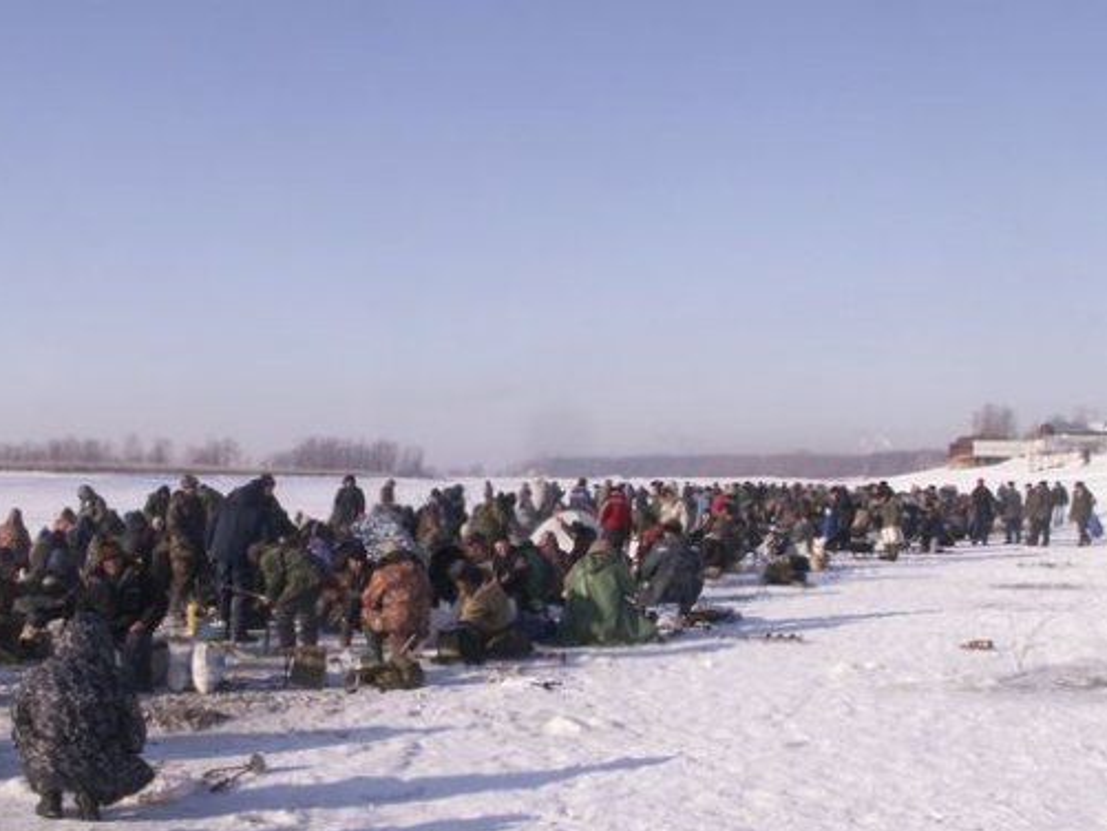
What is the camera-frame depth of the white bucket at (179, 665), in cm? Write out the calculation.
Edge pixels: (179, 643), (179, 692)
Actual size parallel to the image plane ≈ 39.4 cm
Size in the image = 692 - 643 = 49 px
Focal length ≈ 1300 px
Distance = focal length * actual size / size in the image = 1300 * 39.4 / 49 = 1045.3 cm
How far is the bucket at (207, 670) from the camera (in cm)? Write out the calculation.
Edge pixels: (207, 640), (207, 694)
Actual size parallel to the image plane ≈ 41.7 cm
Size in the image = 694 - 640 = 54 px
Distance = focal length * actual size / size in the image = 1300 * 41.7 / 54 = 1003.9 cm
